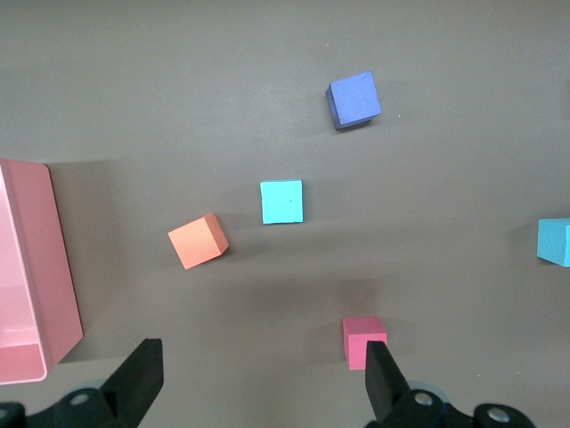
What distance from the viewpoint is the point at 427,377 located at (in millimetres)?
592

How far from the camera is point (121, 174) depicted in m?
0.547

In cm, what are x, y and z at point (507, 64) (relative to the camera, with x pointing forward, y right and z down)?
(51.6, 33.1, -23.1)

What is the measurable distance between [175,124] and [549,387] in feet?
2.511

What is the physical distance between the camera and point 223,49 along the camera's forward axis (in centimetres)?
51.7

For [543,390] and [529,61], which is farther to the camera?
[543,390]

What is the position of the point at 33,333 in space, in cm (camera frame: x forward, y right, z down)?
(58.5, -43.5, 19.8)

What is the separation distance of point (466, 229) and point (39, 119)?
698 millimetres

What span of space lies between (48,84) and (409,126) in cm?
56.0

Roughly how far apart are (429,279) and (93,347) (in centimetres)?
58.2

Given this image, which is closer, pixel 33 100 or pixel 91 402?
pixel 91 402

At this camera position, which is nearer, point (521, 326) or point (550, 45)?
point (550, 45)

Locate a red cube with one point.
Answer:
[363, 341]

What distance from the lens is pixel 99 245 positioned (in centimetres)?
56.4

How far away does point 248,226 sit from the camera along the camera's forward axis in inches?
21.91

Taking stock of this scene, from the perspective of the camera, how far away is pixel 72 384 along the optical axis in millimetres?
603

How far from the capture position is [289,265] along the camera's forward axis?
56.5 cm

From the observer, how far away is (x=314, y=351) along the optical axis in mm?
587
